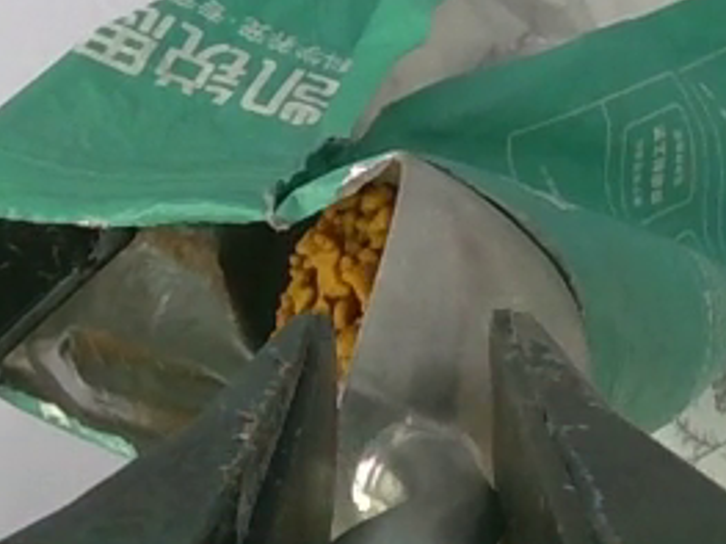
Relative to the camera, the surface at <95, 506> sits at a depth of 89 millimetres.
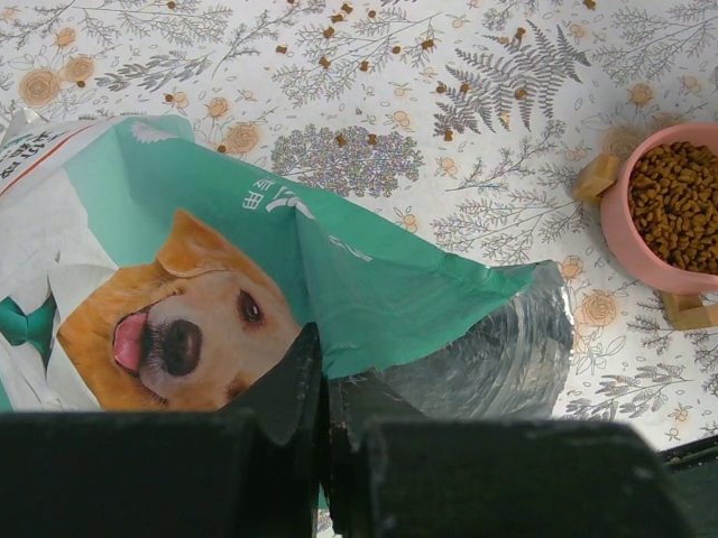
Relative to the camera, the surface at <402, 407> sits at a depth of 83 millimetres.
